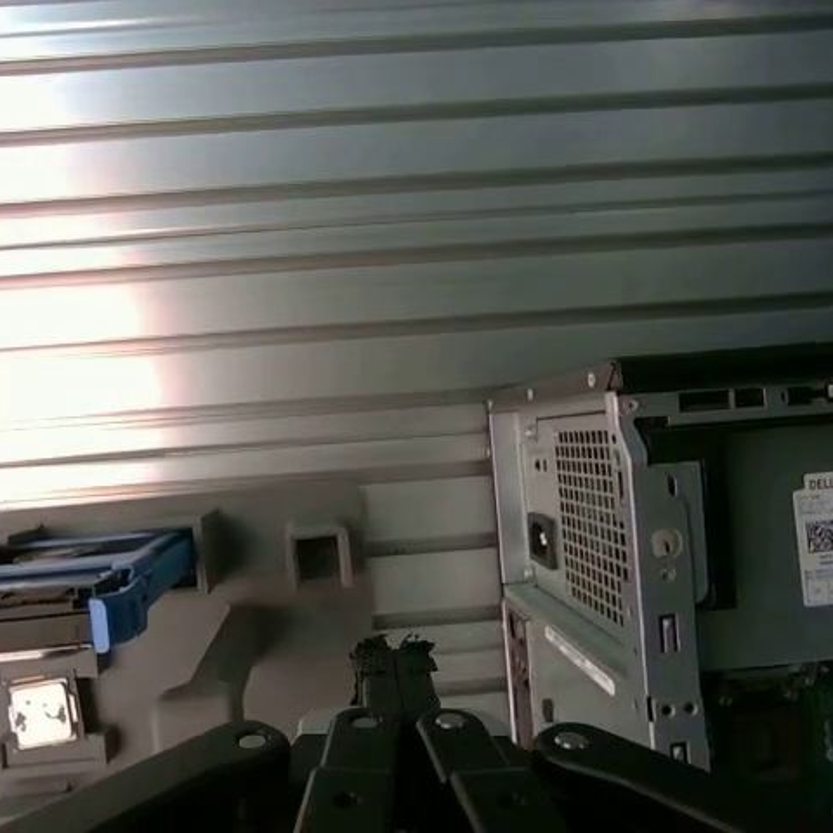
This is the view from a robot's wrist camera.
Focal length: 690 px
Question: Find the true width of the square silver processor chip. (in cm)
Answer: Approx. 3.4 cm

Question: Of the labelled grey power supply near (700, 504) and the square silver processor chip, which sits deeper in the scene?
Answer: The square silver processor chip

